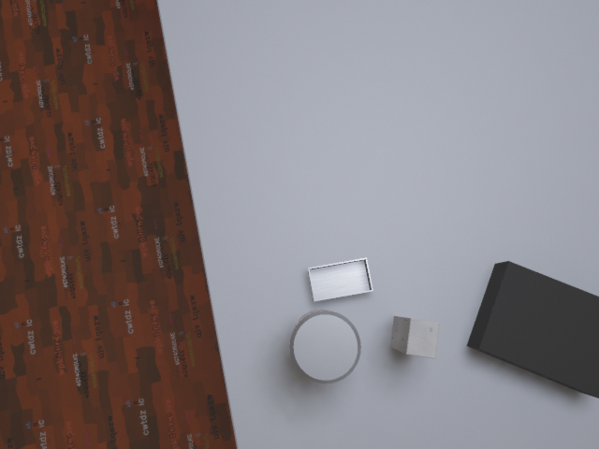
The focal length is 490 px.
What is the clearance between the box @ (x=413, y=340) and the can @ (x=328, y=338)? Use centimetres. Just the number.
4.9

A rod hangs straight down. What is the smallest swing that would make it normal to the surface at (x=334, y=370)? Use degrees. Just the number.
0

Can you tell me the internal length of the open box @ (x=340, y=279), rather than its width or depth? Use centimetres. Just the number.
7.1

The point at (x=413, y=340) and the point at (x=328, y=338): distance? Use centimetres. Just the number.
9.2

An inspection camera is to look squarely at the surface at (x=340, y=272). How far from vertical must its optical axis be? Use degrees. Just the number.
0

